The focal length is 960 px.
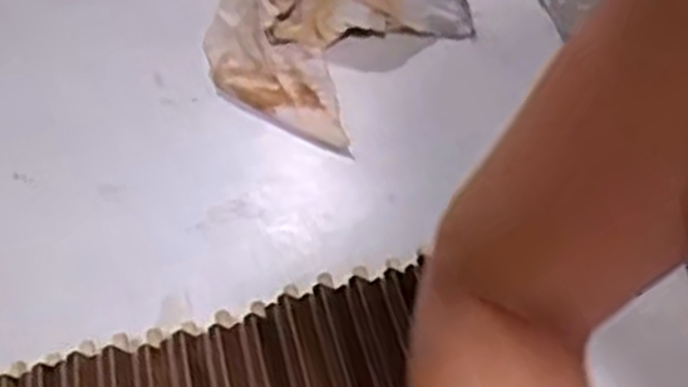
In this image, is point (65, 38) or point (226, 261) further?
point (65, 38)

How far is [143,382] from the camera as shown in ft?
1.585

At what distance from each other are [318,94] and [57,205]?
0.188 metres

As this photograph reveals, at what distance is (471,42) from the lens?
70.5 cm

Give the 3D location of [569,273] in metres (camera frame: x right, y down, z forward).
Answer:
(0.080, 0.028, 0.342)

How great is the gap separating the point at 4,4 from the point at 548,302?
79.0cm

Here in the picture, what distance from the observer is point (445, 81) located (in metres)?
0.681

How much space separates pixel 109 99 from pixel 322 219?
1.889 feet

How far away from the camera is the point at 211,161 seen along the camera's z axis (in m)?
0.652

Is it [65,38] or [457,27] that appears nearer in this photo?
[457,27]

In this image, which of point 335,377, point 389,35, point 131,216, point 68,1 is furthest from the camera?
point 68,1

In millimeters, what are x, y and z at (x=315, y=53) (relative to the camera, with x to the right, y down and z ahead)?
(-21, -103, 706)

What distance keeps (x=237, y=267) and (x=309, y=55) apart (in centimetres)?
17.4

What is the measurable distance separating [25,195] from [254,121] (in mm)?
158

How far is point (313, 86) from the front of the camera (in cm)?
67.6

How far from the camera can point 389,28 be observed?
2.294 ft

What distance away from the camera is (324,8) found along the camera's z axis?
704 mm

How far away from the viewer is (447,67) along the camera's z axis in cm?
69.0

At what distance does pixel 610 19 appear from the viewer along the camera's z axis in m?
0.300

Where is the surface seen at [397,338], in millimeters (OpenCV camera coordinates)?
(27, 73, 488)

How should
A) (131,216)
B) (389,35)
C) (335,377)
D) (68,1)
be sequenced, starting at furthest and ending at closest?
(68,1) → (389,35) → (131,216) → (335,377)

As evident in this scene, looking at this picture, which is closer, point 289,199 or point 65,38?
point 289,199

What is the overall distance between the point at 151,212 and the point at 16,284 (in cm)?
9.1
